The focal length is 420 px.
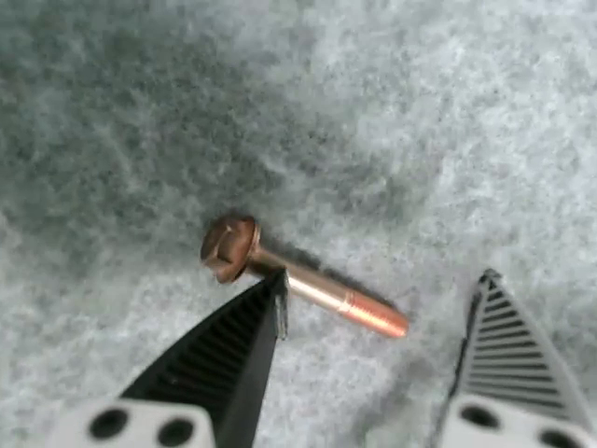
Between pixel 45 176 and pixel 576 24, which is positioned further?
pixel 576 24

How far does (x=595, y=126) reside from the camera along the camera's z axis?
0.163 meters

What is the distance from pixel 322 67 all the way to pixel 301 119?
1.6 cm

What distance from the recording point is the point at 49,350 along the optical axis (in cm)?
11.3

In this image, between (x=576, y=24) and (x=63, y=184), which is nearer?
(x=63, y=184)

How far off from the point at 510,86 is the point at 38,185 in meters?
0.151

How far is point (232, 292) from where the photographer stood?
0.127 m

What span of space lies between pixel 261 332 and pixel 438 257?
0.241 feet

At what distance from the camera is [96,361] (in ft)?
0.386

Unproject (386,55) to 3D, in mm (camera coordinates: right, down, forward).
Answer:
(27, -52, 131)

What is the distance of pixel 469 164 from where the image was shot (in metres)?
0.146

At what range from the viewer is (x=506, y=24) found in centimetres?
14.4

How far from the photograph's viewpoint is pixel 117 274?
116 millimetres

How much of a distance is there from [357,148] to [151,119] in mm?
61

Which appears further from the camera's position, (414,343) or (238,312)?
(414,343)

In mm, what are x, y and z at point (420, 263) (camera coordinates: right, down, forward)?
(42, 14, 146)

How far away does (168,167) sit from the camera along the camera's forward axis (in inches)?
4.55
